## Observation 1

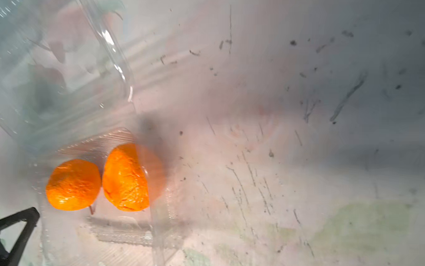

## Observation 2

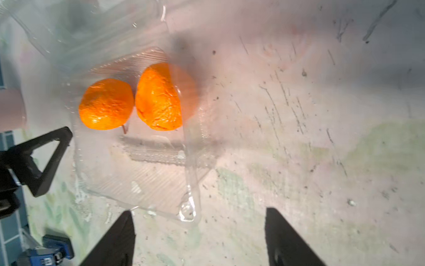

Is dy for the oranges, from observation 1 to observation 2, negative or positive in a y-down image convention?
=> negative
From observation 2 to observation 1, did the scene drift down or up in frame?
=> down
